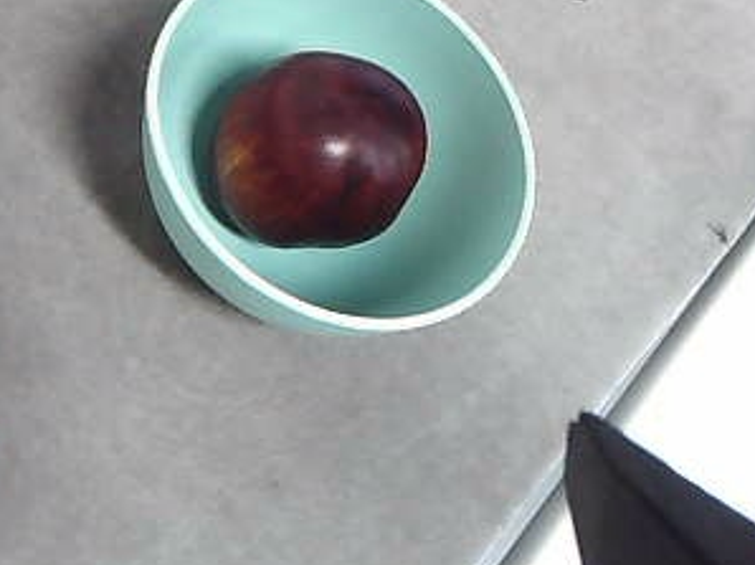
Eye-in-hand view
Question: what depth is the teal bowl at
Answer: approximately 36.8cm

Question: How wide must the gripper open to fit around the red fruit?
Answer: approximately 6.1cm

